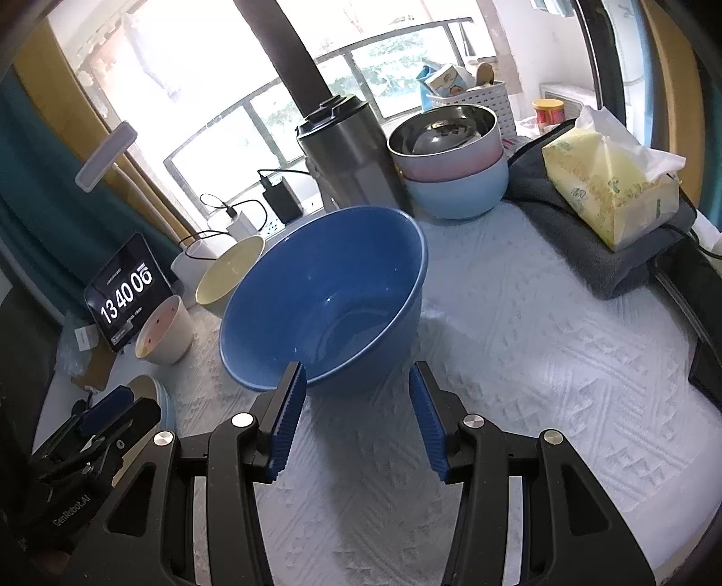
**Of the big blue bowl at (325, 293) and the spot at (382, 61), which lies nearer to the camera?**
The big blue bowl at (325, 293) is closest.

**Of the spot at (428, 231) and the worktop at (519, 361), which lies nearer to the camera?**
The worktop at (519, 361) is closest.

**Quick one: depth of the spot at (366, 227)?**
About 22.4 centimeters from the camera.

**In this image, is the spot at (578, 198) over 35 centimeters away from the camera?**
No.

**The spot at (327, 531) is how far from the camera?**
Depth: 13.8 centimeters.

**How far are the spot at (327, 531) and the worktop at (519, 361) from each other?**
approx 17.7 centimeters

